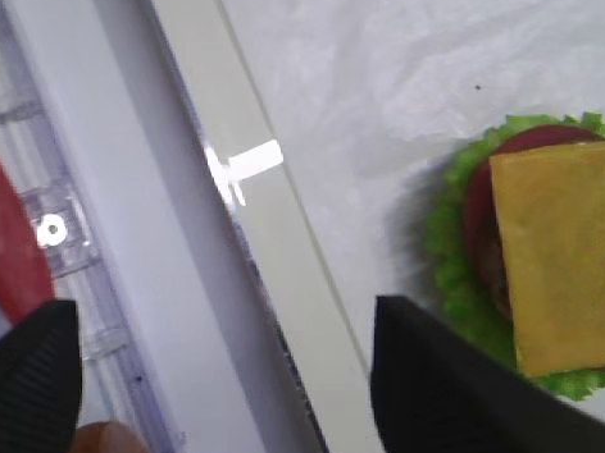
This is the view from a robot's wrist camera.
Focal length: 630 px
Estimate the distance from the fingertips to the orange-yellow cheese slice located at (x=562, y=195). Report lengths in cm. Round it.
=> 17 cm
